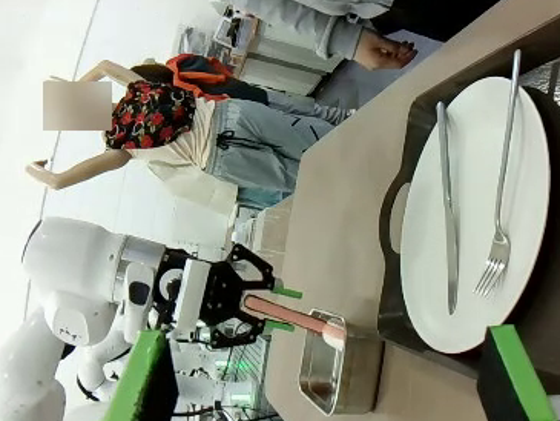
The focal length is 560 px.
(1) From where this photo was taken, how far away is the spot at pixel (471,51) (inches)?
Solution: 23 inches
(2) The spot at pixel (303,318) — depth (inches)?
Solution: 28 inches
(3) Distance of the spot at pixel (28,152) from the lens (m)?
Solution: 4.01 metres
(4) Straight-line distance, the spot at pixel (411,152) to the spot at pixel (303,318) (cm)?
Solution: 25 centimetres
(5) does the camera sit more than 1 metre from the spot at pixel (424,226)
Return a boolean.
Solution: false
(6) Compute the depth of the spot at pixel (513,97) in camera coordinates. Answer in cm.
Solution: 43 centimetres
